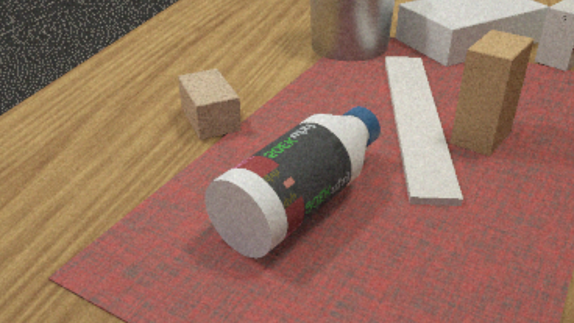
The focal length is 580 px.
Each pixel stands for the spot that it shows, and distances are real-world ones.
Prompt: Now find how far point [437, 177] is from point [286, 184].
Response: Approx. 0.132 m.

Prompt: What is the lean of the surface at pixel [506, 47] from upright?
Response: Approx. 90 deg.

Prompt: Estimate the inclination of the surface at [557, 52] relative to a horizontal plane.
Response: Approx. 90 deg.

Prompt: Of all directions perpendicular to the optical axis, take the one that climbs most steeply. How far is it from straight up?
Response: Approx. 34 deg.

